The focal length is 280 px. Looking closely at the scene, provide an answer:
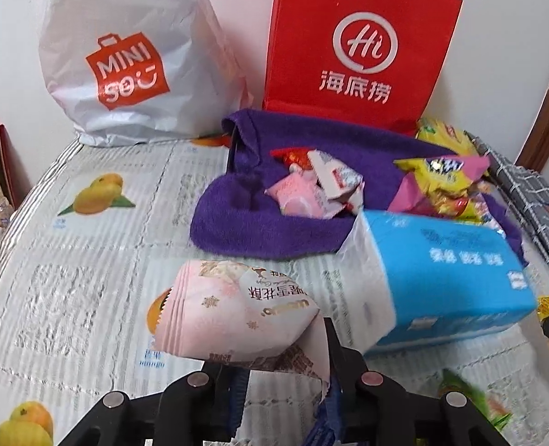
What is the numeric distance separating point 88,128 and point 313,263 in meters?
0.327

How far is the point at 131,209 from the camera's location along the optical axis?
0.241 m

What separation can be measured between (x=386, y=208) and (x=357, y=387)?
0.798ft

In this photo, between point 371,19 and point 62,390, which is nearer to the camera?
point 62,390

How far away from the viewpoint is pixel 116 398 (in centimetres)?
5.8

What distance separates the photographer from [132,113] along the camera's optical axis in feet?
0.969

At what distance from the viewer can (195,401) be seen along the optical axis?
63 millimetres

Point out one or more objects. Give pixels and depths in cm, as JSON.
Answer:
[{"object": "purple towel", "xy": [238, 224], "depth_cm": 19.9}, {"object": "white Miniso bag", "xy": [123, 50], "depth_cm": 23.4}, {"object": "red paper bag", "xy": [357, 31], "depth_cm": 27.8}, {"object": "pink snack packet", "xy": [233, 307], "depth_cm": 7.4}, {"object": "blue tissue pack", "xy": [439, 275], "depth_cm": 14.8}, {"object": "fruit-print bed cover", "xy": [72, 302], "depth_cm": 16.4}]

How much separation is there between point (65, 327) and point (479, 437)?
228mm

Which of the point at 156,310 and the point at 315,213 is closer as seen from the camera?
the point at 156,310

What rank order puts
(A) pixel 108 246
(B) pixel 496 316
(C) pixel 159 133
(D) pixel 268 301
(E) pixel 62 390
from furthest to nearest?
(C) pixel 159 133
(A) pixel 108 246
(B) pixel 496 316
(E) pixel 62 390
(D) pixel 268 301

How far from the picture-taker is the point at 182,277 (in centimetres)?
8.1

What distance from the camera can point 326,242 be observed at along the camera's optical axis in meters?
0.213

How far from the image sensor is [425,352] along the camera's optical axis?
0.557 ft

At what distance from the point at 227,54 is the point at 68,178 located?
24.5cm

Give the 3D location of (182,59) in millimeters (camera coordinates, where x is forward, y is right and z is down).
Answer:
(257, -100, -179)

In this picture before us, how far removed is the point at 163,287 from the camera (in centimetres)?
18.7

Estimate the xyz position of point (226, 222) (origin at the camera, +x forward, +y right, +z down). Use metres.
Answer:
(0.199, -0.034, 0.000)
